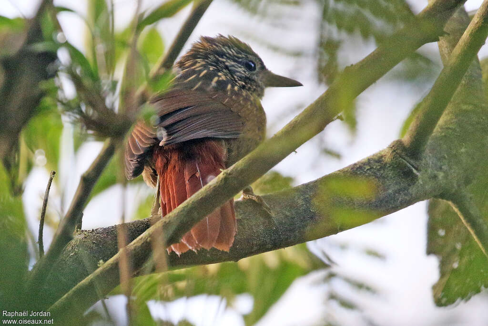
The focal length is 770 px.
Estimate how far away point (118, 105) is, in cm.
27.3
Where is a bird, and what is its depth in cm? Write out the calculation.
Position in the image: (202, 131)
Opposite edges: (167, 249), (231, 36)
Apparent span = √((231 − 167)² + (249 − 36)²) = 222 px
True span ≈ 12.9 cm
Distance = focal length × true span ÷ apparent span = 770 × 12.9 ÷ 222 = 44.7 cm
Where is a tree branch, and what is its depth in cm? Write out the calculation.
Position in the image: (253, 225)
Opposite edges: (43, 289), (432, 184)
Apparent span = √((432 − 43)² + (289 − 184)²) = 403 px
True span ≈ 21.0 cm
Distance = focal length × true span ÷ apparent span = 770 × 21.0 ÷ 403 = 40.1 cm
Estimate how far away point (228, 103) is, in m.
0.469
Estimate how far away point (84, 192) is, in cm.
30.4
